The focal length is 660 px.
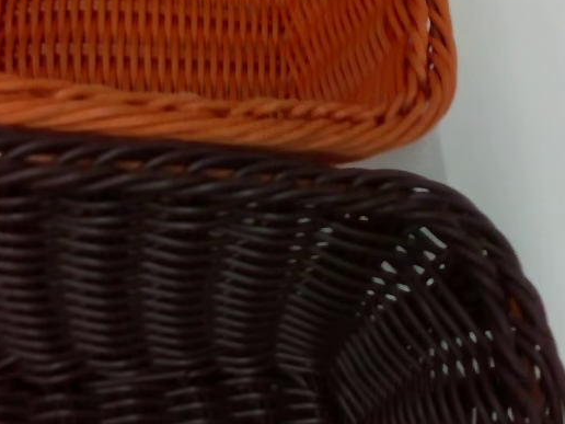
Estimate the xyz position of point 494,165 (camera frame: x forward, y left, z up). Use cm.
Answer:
(29.6, -9.5, 2.1)

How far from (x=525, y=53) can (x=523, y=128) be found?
45 mm

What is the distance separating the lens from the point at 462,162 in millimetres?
294

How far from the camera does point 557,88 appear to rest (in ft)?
1.050

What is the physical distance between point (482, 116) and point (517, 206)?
0.046 m

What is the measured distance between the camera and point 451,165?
0.292 metres

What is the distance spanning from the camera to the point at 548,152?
0.304m

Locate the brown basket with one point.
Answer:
[217, 322]

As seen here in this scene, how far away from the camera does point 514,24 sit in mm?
333

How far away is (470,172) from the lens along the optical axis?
29.3 cm

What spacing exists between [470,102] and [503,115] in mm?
16

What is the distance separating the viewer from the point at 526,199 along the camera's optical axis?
0.291m

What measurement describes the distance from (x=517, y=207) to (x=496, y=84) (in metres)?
0.064

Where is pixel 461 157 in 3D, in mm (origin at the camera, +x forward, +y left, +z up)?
(295, -80, 25)

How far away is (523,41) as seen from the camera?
330 millimetres
